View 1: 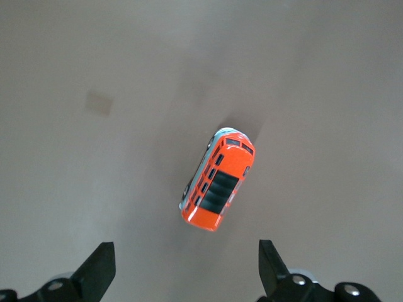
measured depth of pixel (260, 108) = 31 cm.
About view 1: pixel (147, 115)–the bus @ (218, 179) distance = 11 cm.
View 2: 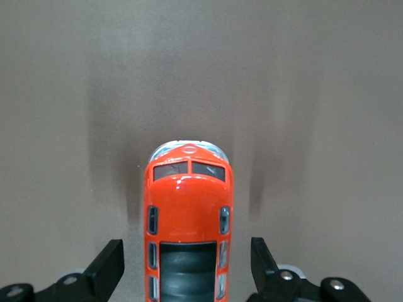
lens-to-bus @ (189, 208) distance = 11 cm.
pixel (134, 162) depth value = 16 cm.
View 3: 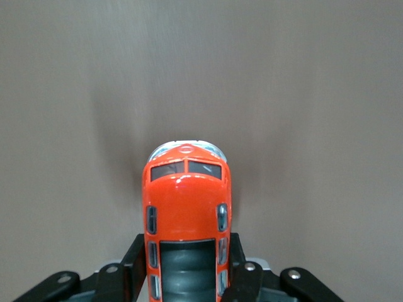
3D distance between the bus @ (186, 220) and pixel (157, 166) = 3 cm.
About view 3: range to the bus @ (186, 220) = 11 cm.
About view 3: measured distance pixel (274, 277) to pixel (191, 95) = 11 cm.
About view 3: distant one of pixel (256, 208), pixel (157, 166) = Pixel (256, 208).
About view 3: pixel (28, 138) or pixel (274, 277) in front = Pixel (274, 277).
